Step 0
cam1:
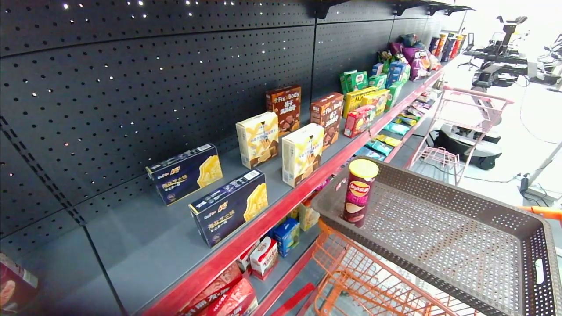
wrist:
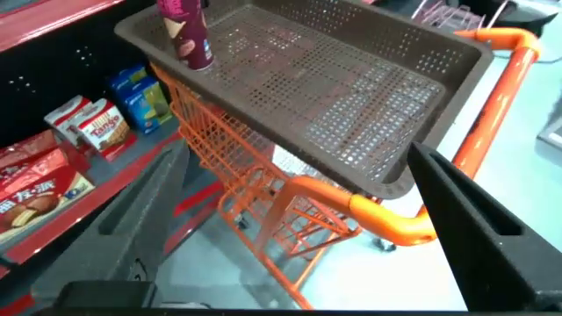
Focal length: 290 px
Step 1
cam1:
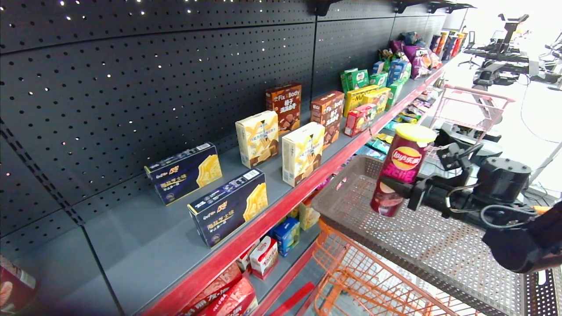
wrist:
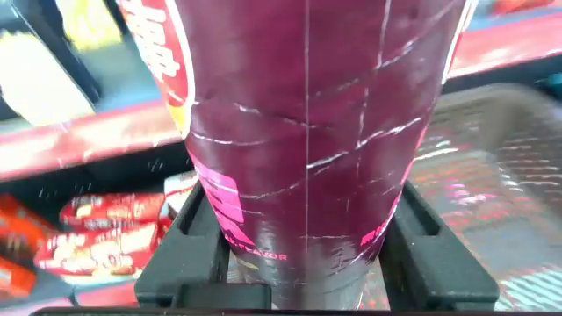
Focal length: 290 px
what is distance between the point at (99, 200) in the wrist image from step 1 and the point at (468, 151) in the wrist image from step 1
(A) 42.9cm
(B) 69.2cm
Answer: B
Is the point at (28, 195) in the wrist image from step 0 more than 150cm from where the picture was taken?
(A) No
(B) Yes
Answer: A
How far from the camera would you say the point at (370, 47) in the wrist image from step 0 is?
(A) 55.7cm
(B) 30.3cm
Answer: A
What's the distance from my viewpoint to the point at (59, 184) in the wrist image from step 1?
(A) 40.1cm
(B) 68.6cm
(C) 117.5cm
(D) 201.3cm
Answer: B
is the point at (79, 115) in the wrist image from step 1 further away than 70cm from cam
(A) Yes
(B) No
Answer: B
